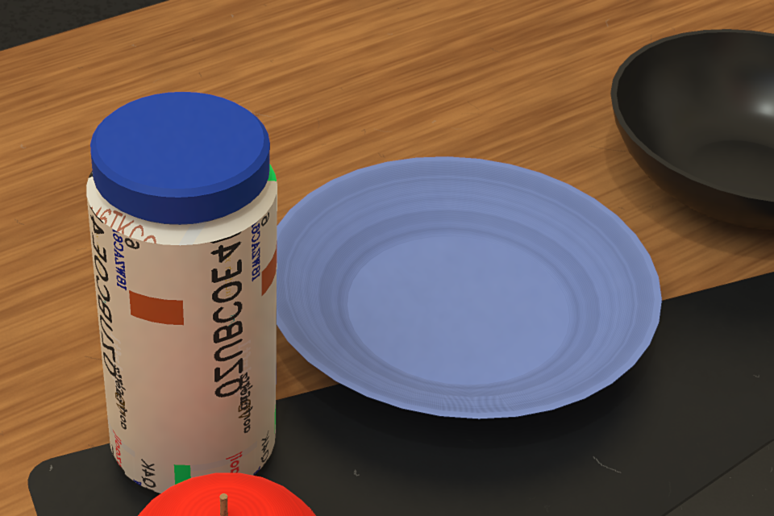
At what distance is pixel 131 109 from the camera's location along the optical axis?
528mm

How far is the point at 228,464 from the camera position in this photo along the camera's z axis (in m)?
0.579

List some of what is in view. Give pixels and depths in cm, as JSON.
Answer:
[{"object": "jar", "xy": [185, 285], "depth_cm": 51.6}]

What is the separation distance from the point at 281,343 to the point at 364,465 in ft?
0.261

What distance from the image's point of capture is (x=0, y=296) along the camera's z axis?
2.219ft

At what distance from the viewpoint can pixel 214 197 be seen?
499 mm

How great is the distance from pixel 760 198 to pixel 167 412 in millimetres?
295

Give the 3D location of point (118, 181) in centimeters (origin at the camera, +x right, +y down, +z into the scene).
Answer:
(-8.8, -2.5, 49.8)

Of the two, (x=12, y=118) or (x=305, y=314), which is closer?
(x=305, y=314)

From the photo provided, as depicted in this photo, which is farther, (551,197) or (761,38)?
(761,38)

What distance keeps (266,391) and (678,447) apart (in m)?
0.176

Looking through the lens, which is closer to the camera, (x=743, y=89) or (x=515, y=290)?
(x=515, y=290)

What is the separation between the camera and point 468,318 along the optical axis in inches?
26.57

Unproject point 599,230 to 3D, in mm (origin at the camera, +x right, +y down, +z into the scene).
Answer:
(98, -13, 704)

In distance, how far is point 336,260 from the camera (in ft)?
2.275

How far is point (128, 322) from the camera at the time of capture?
1.748 ft

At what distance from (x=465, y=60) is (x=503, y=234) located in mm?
163

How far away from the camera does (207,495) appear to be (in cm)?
50.2
